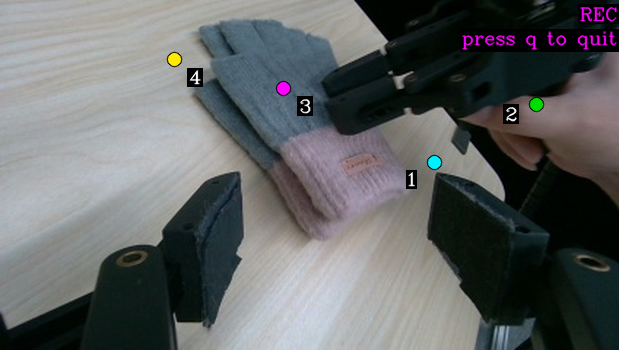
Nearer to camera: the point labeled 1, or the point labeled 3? The point labeled 3.
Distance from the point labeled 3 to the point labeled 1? 0.175 m.
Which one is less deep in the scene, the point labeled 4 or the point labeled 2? The point labeled 2.
